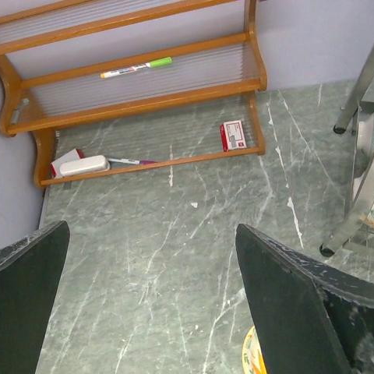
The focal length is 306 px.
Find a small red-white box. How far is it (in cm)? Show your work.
Position in the image: (233, 135)
Opposite edges: (221, 137), (243, 133)
Size in the image = √((243 − 221)² + (137 − 133)²) = 22 px
True size ≈ 4.6 cm
Distance from the camera = focal length × true size ÷ size in the image = 306 × 4.6 ÷ 22 = 64.0 cm
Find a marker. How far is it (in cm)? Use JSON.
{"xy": [135, 69], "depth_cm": 59.6}
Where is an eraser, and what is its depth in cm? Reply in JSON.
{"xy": [83, 165], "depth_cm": 65.8}
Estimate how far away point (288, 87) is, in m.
0.695
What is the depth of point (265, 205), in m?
0.578
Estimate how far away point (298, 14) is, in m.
0.551
